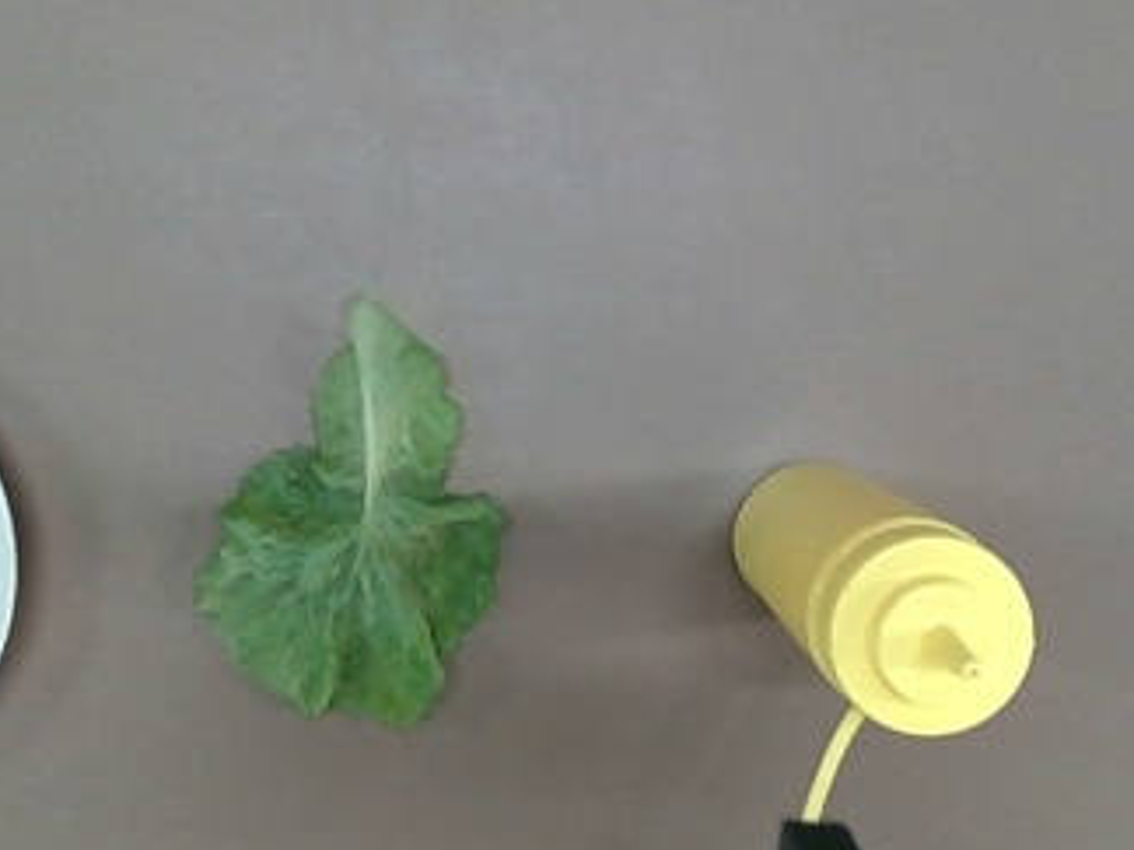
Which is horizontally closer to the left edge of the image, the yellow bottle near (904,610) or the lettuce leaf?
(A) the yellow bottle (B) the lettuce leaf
B
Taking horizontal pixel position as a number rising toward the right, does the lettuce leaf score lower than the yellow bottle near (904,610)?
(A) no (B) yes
B
